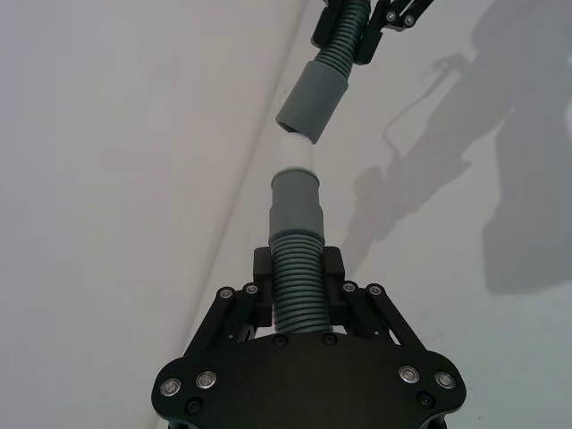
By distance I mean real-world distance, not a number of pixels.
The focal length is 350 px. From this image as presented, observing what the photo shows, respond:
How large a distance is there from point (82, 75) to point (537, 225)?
46.7 centimetres

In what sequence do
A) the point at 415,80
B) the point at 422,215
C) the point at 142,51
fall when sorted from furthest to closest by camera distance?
the point at 142,51 > the point at 415,80 > the point at 422,215

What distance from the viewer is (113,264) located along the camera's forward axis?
39.0 centimetres

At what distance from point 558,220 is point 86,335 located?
415 mm

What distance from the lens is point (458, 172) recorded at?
243 millimetres

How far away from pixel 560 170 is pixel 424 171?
83 millimetres

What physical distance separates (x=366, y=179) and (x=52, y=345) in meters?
0.343

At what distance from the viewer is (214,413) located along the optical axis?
0.086m

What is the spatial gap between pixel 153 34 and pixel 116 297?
359 mm

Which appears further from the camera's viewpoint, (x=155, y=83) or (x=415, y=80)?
(x=155, y=83)

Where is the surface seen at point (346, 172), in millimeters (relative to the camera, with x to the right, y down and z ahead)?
(55, -40, 317)

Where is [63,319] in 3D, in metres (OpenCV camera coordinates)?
(-0.225, 0.105, 0.353)

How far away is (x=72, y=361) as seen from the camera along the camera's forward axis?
1.166ft

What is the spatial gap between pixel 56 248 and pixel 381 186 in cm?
32.3

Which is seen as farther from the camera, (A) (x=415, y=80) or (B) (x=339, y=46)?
(A) (x=415, y=80)

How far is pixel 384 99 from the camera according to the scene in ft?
1.133

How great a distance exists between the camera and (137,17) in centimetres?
47.6

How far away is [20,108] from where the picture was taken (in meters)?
0.351

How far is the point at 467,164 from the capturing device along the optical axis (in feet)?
0.796

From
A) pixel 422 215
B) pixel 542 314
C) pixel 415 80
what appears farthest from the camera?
pixel 415 80

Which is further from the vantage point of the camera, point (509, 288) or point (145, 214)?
point (145, 214)

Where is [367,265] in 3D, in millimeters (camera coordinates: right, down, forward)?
(57, 35, 244)

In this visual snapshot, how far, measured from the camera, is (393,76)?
360 millimetres
